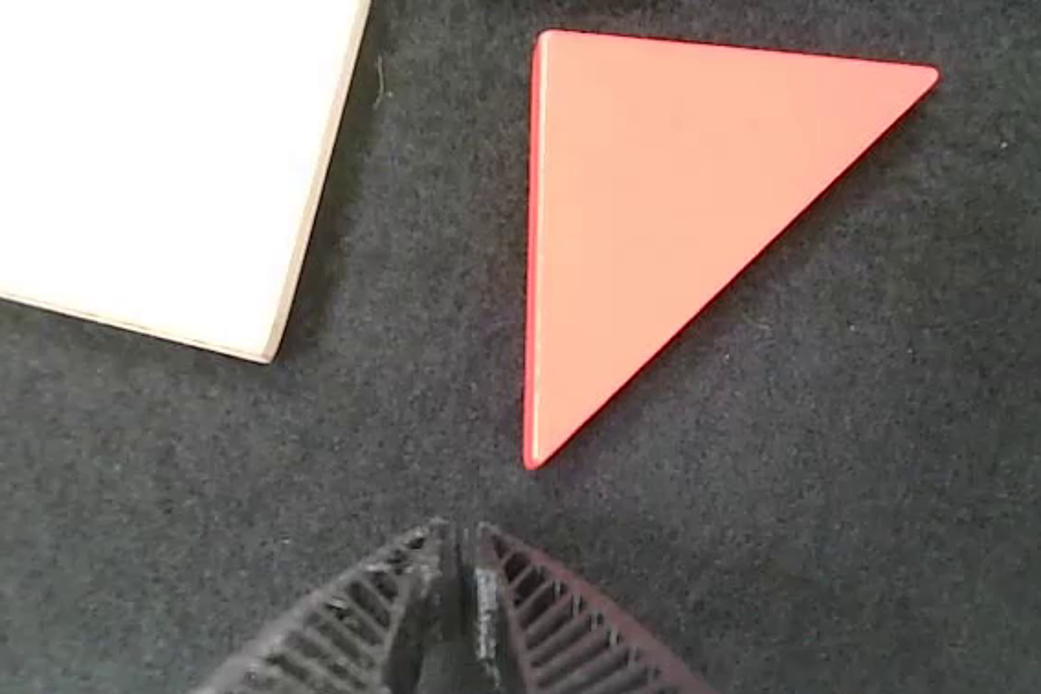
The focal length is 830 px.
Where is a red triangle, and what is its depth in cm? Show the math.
Pixel: (671, 204)
Edge pixels: (531, 62), (737, 275)
Apparent size = √((737 − 531)² + (275 − 62)²) = 296 px
Actual size ≈ 4.9 cm
Depth = focal length × actual size ÷ apparent size = 830 × 4.9 ÷ 296 = 13.7 cm
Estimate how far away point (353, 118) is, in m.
0.138
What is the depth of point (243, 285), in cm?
13.3
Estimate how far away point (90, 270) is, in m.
0.131
